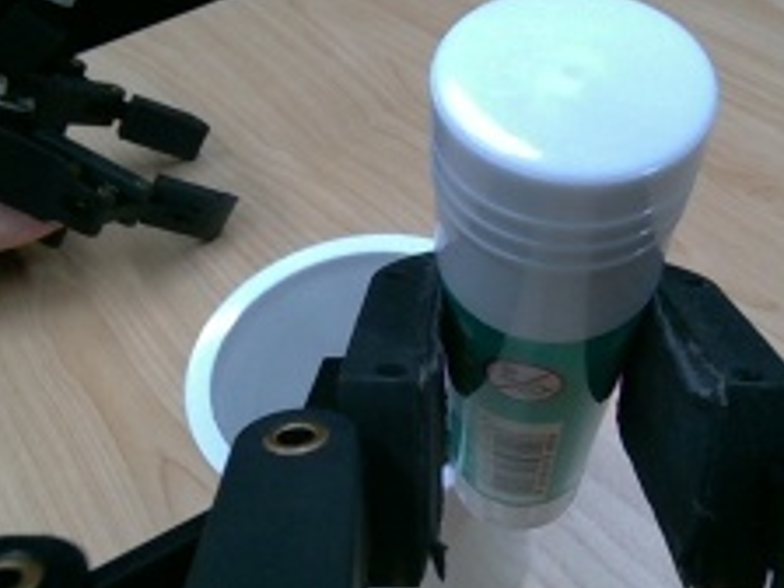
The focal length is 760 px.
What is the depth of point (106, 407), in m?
0.298
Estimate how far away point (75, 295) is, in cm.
34.1
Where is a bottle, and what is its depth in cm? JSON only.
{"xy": [558, 281], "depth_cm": 7.6}
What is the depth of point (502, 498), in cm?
12.0
